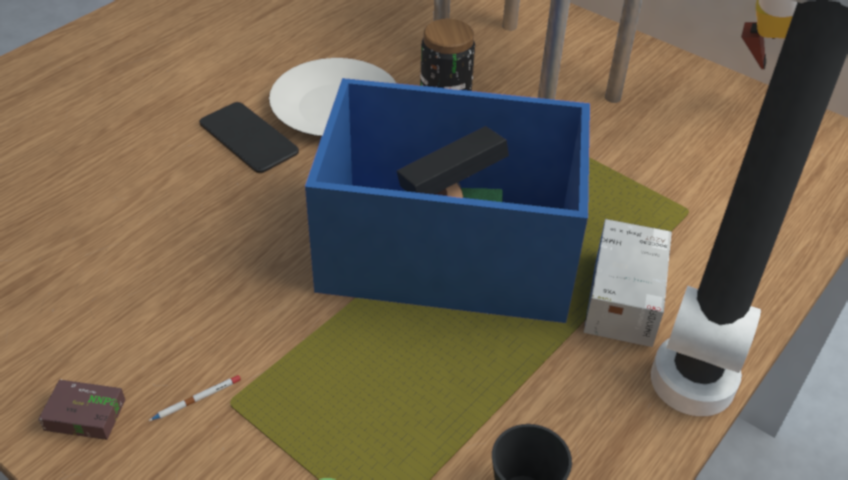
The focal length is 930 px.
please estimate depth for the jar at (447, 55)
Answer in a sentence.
The jar at (447, 55) lies at roughly 1272 mm from the camera.
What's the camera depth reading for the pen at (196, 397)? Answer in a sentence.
Relative to the camera, the pen at (196, 397) sits at a depth of 995 mm.
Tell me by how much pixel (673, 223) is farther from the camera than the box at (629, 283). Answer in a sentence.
Pixel (673, 223) is farther from the camera than the box at (629, 283) by 161 mm.
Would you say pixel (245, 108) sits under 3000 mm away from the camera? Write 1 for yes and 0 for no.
1
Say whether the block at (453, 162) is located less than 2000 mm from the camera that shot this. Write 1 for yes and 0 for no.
1
